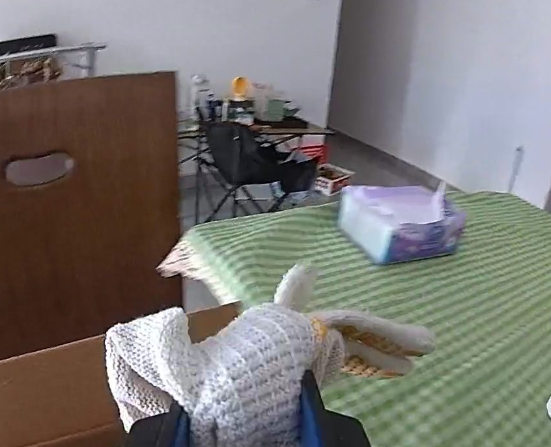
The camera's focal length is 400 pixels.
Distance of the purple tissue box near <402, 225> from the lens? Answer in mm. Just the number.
423
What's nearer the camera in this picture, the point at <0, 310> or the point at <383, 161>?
point at <0, 310>
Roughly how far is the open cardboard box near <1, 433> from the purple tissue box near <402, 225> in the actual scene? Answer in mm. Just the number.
444
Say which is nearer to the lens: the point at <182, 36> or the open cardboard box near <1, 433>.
open cardboard box near <1, 433>
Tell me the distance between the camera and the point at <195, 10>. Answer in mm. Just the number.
2110
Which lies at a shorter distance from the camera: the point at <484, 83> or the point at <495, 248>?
point at <495, 248>
